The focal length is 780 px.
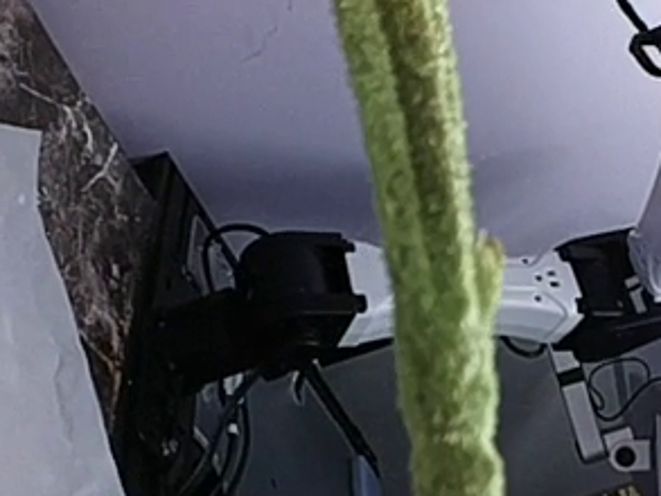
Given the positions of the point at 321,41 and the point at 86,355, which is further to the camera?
the point at 321,41

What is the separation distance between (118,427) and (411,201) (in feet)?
1.477

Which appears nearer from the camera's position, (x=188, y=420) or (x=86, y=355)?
(x=86, y=355)

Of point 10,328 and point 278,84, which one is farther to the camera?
point 278,84

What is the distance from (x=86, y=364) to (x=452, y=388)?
439 millimetres

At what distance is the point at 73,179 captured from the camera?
0.529 metres

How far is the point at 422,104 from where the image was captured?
0.064 metres

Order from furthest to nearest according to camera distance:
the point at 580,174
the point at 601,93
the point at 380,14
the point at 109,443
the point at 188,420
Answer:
1. the point at 580,174
2. the point at 601,93
3. the point at 188,420
4. the point at 109,443
5. the point at 380,14

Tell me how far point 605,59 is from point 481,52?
12.0cm

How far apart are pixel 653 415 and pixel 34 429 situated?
0.664m

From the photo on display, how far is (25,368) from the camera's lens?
39.7 cm

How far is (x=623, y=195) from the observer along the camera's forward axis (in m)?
0.787

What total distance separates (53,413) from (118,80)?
354 millimetres

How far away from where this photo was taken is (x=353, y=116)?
2.339 ft

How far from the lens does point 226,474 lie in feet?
1.905

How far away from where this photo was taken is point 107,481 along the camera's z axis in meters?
0.426

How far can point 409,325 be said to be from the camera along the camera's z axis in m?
0.067

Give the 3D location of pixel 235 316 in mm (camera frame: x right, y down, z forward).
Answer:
(-65, 46, 528)

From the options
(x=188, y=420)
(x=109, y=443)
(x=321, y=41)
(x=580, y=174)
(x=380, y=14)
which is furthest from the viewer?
(x=580, y=174)

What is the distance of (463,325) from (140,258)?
55.0 centimetres

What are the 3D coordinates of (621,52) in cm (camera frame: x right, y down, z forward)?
(26.5, -18.9, 67.6)

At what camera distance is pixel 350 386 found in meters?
0.974

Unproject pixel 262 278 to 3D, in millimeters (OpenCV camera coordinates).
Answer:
(-45, 20, 512)
